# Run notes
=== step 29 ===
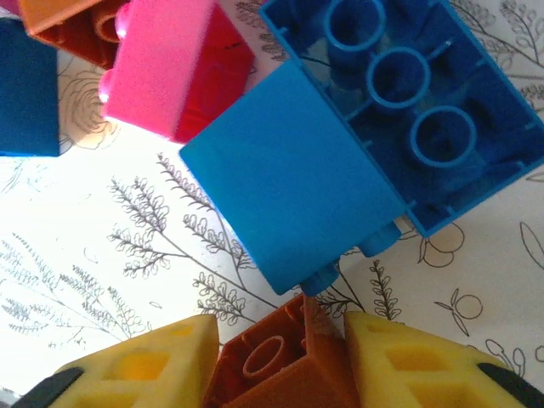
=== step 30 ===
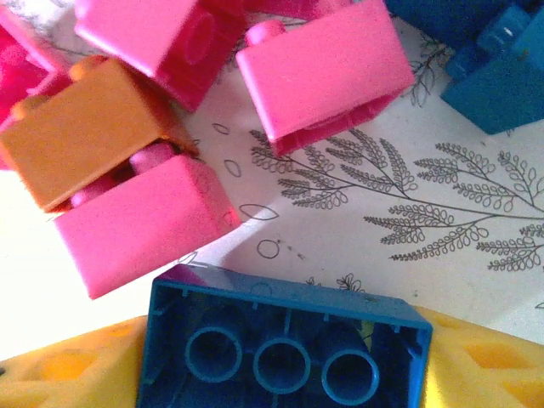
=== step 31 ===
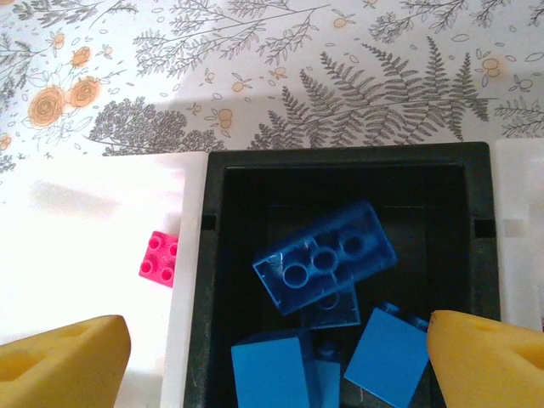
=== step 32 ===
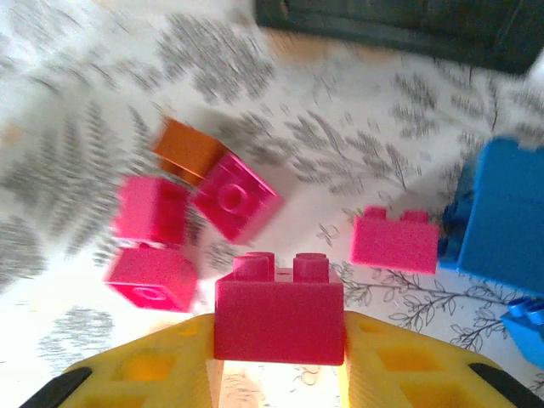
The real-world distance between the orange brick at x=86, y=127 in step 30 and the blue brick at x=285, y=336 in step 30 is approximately 6.2 cm.
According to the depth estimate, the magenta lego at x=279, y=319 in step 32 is 8.0 cm from the camera.
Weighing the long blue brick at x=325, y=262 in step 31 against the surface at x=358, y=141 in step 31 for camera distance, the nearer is the long blue brick at x=325, y=262 in step 31.
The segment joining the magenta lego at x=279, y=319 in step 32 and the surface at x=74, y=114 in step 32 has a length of 21.2 cm.
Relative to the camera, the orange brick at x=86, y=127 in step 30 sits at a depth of 6.8 cm.
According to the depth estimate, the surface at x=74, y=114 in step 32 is 21.9 cm from the camera.
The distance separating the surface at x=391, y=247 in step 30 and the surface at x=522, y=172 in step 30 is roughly 4.4 cm.
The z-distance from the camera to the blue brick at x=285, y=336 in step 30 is 7.5 cm.
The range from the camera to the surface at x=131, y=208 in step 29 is 11.1 cm.
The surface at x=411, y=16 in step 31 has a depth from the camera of 23.2 cm.
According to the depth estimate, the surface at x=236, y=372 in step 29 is 8.9 cm from the camera.
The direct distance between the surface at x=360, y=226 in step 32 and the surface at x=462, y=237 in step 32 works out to 3.8 cm.
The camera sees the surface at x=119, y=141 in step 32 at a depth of 20.6 cm.
